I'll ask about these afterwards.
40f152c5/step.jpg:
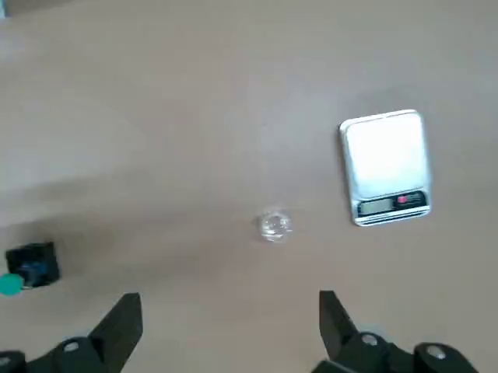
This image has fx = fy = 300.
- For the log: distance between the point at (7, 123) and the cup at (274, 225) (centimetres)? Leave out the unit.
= 54
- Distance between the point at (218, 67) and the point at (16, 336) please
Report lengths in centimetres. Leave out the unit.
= 66
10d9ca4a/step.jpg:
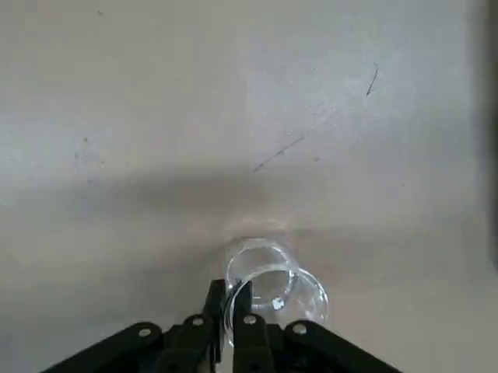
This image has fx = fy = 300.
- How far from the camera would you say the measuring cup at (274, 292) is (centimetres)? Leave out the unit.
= 20
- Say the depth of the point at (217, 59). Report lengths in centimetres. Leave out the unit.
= 19
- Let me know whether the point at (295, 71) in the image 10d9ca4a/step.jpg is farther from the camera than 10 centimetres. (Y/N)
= Y.
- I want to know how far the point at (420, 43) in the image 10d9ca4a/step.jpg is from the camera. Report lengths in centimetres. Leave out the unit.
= 19
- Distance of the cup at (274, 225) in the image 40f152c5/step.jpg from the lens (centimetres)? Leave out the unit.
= 58
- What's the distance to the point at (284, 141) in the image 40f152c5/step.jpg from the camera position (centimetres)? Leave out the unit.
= 57
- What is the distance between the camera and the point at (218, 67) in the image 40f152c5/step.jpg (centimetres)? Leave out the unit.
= 56
